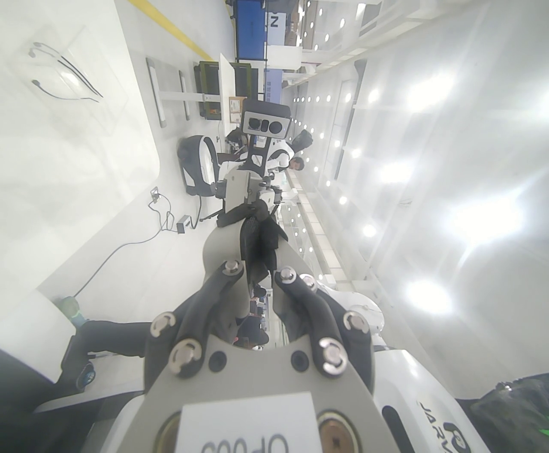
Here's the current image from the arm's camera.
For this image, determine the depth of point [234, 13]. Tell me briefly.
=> From the lens, point [234, 13] is about 4.52m away.
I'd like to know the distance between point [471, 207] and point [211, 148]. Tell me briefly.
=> Point [471, 207] and point [211, 148] sit about 4.18m from each other.
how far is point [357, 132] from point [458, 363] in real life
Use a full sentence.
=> The vector from point [458, 363] to point [357, 132] has a length of 5.46m.
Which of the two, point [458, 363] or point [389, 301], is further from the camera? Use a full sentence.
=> When point [458, 363] and point [389, 301] are compared by camera distance, the farther is point [389, 301].
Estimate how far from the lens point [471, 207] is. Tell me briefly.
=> The picture puts point [471, 207] at a depth of 3.13m.
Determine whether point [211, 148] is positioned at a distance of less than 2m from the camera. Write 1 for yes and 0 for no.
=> 0
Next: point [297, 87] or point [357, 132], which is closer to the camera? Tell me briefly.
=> Depth-wise, of point [297, 87] and point [357, 132], the nearer is point [357, 132].
